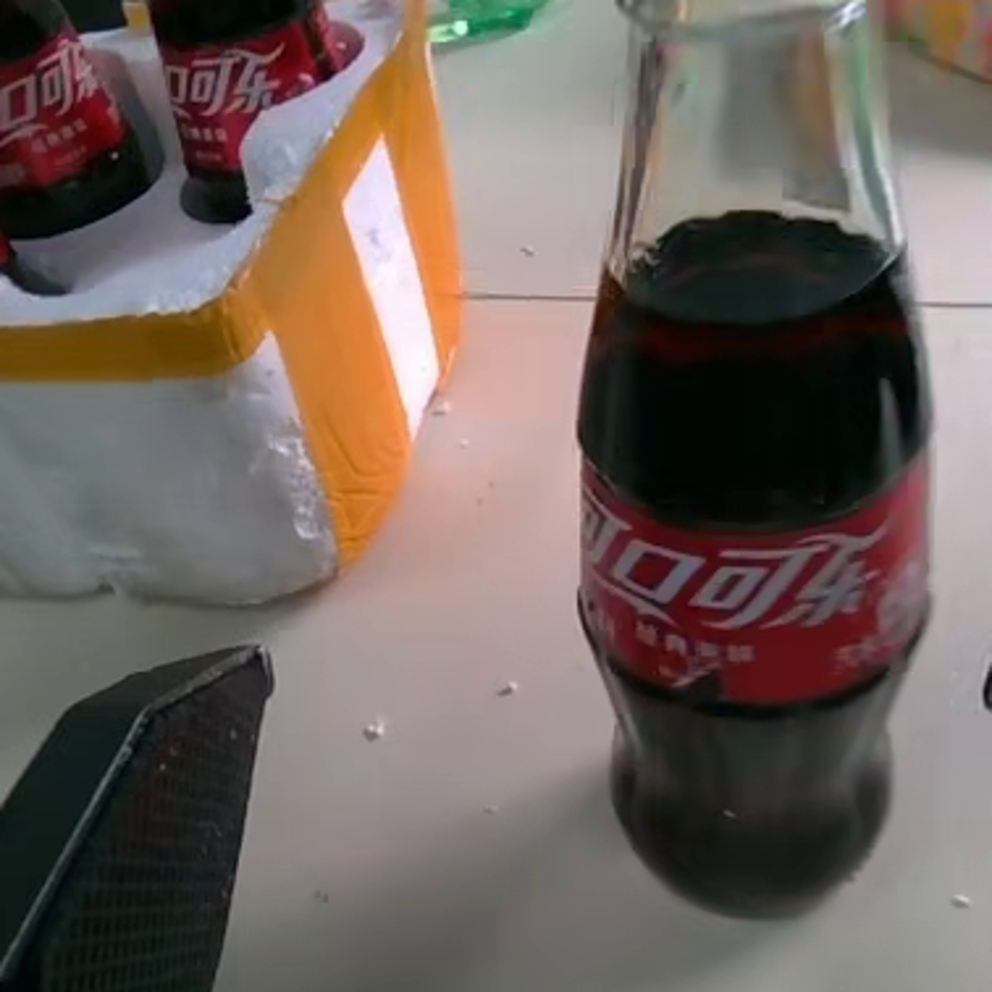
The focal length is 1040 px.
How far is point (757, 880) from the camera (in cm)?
20.7
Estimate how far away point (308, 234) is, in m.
0.242
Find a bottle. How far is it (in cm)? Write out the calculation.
Pixel: (754, 426)
Edges: (583, 457), (927, 457)
Apparent span = 927 - 583 = 344 px
Real span: about 4.6 cm
Depth = focal length * real span / apparent span = 1040 * 4.6 / 344 = 13.9 cm
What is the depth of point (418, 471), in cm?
31.9
